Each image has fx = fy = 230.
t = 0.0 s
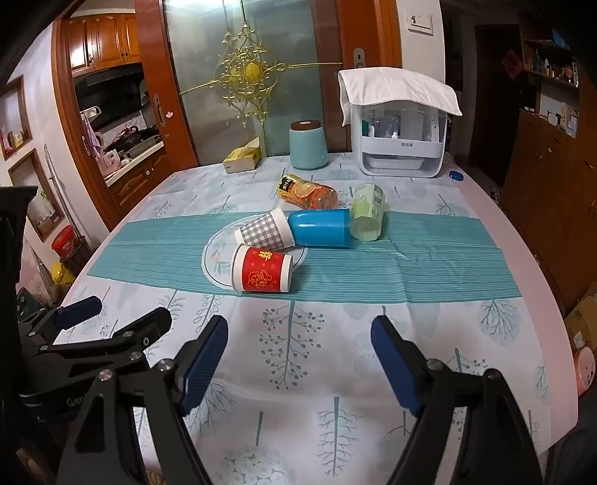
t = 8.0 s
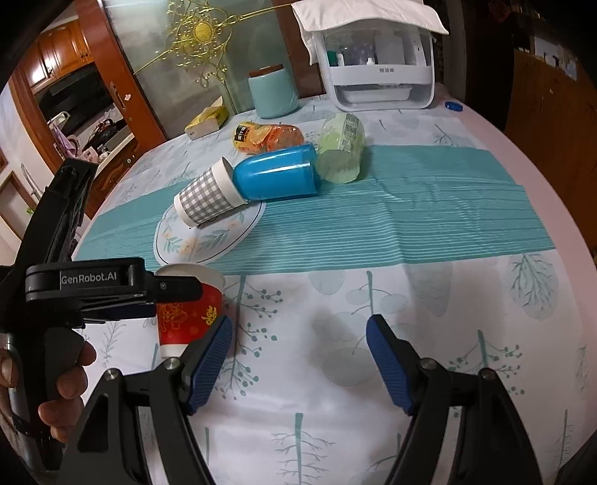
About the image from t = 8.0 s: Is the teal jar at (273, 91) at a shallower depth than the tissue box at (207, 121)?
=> Yes.
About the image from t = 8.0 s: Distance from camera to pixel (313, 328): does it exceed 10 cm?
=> Yes.
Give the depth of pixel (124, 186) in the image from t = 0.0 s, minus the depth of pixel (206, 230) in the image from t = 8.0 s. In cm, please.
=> 89.1 cm.
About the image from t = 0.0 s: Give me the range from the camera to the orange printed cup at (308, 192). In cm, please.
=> 43.1 cm.
